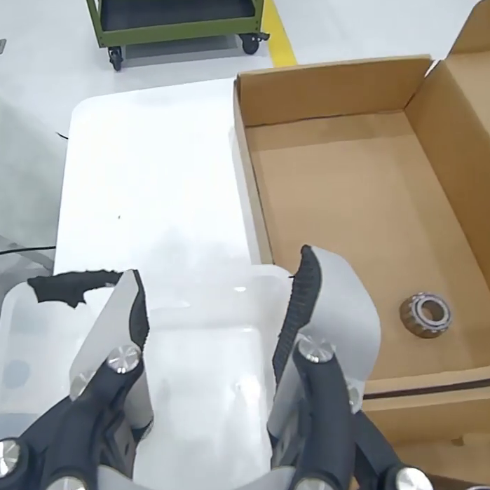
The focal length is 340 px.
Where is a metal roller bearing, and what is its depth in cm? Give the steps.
Position in the image: (424, 313)
Opposite edges: (405, 327), (446, 303)
Apparent size = sqrt((446 - 405)^2 + (327 - 303)^2) = 48 px
Actual size: about 4.0 cm
Distance from the camera = focal length * actual size / apparent size = 340 * 4.0 / 48 = 28.3 cm
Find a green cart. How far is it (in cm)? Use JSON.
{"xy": [178, 10], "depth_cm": 129.7}
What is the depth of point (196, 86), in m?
0.430
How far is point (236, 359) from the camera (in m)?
0.289
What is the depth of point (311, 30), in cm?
143.4
